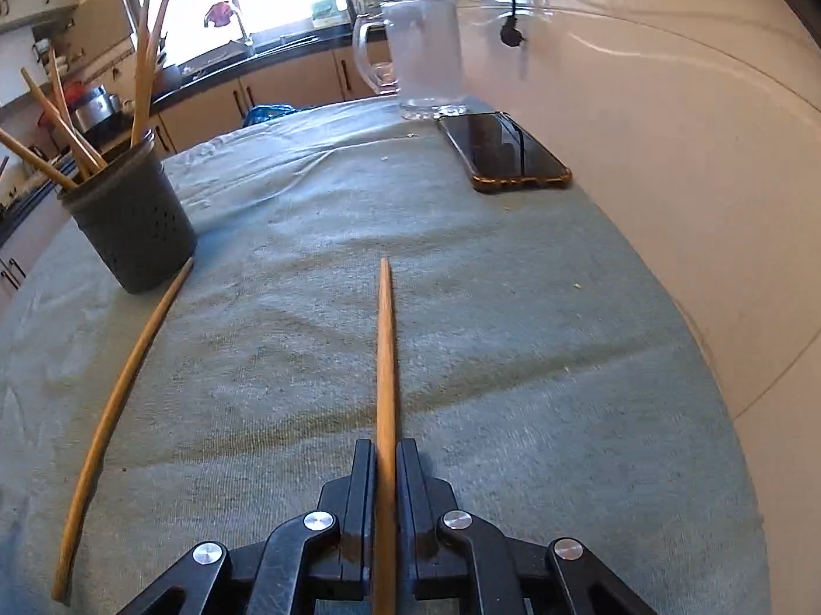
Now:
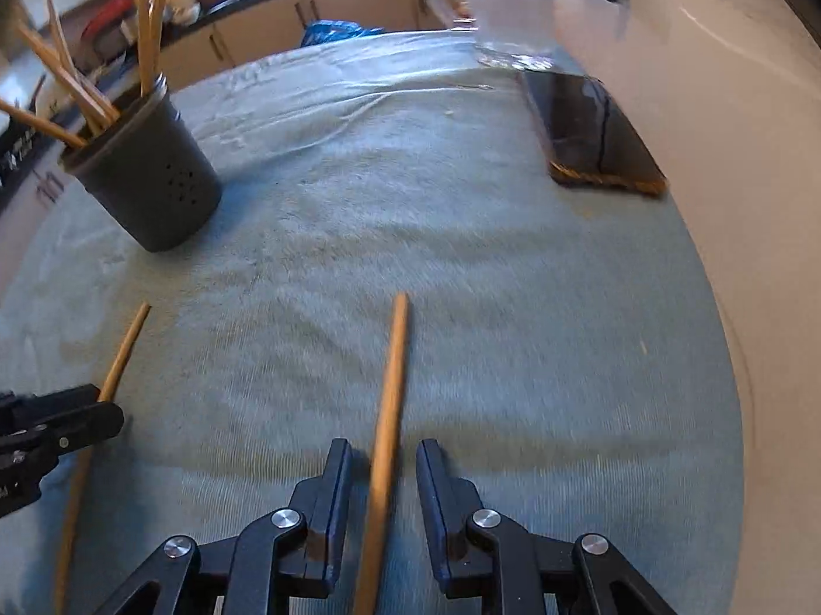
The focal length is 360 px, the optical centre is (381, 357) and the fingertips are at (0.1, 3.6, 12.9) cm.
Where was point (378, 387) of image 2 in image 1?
[363, 350]
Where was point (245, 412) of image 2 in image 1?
[240, 395]
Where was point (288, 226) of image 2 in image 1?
[262, 254]
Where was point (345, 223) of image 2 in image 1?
[312, 244]
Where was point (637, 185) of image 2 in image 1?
[547, 181]
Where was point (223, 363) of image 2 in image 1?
[216, 362]
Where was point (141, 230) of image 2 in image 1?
[126, 271]
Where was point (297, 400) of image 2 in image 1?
[288, 376]
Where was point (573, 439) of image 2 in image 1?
[537, 355]
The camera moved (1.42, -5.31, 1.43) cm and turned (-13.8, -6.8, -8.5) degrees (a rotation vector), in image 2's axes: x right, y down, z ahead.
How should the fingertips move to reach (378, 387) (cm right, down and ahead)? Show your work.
Match in image 1: (363, 350)
Lens distortion: small
Without the rotation = (363, 350) rotated by (13.8, 6.8, 8.5) degrees = (414, 262)
Disparity in y = 262 - 387 = -125 px
Pixels from centre = 262 - 357 = -95 px
Depth = (focal length * move down - pixels from centre * move ahead) / disparity = (360 * (-5.31) - (-95) * 1.43) / (-125) = (-1911.6 - (-135.85)) / (-125) = -1775.75 / (-125) = 14.2 cm
Right of the camera = (x - centre x) * depth / focal length = (378 - 381) * 14.2 / 360 = -0.1 cm
Down from the camera = (y - centre y) * depth / focal length = (387 - 357) * 14.2 / 360 = 1.2 cm
From the fingertips = (right, down, depth) - fingertips = (-0.1, 1.2, 14.2) - (0.1, 3.6, 12.9) = (-0.2, -2.4, 1.3) cm
Between the fingers? no
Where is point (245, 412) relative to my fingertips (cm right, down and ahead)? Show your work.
Match in image 1: (240, 395)
Lens distortion: small
Without the rotation = (240, 395) rotated by (13.8, 6.8, 8.5) degrees = (289, 291)
Disparity in y = 291 - 412 = -121 px
Pixels from centre = 291 - 357 = -66 px
Depth = (focal length * move down - pixels from centre * move ahead) / disparity = (360 * (-5.31) - (-66) * 1.43) / (-121) = (-1911.6 - (-94.38)) / (-121) = -1817.22 / (-121) = 15.0 cm
Right of the camera ≈ -6.0 cm
Down from the camera ≈ 2.4 cm
From the fingertips = (right, down, depth) - fingertips = (-6.0, 2.4, 15.0) - (0.1, 3.6, 12.9) = (-6.1, -1.2, 2.1) cm
Between the fingers? no
